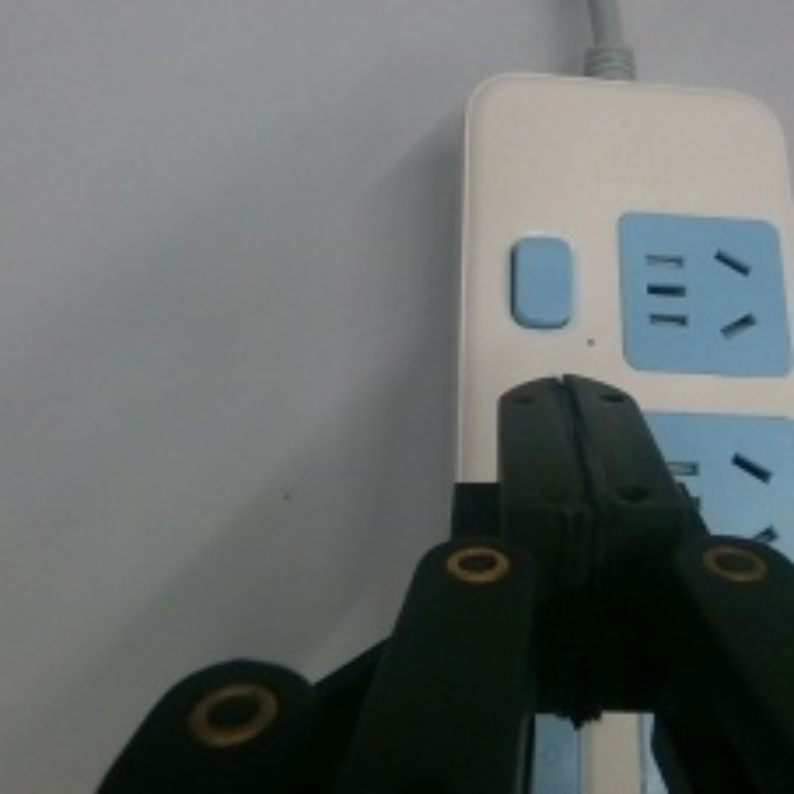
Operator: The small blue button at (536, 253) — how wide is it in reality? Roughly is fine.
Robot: 12 mm
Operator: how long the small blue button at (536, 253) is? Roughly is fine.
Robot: It's 18 mm long.
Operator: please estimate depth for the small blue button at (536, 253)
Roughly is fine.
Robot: The depth is 151 mm.
